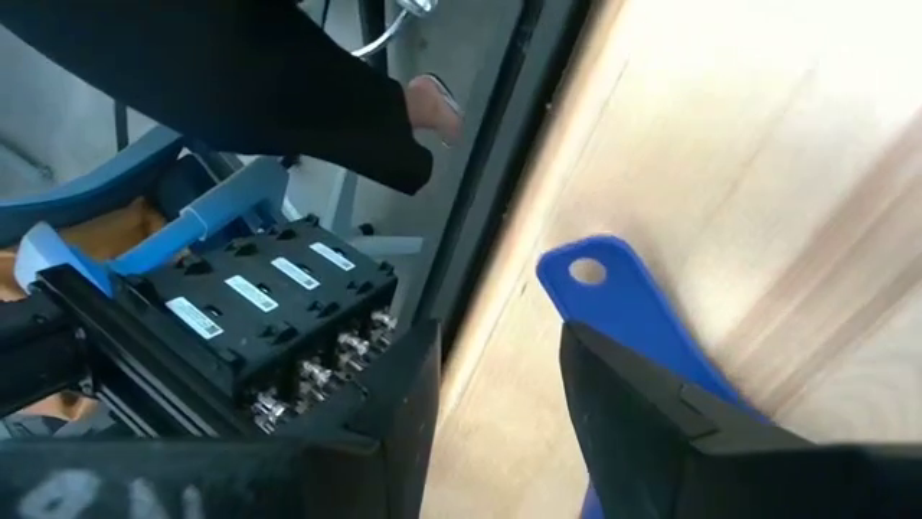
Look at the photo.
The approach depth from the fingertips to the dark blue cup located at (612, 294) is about 34 millimetres.
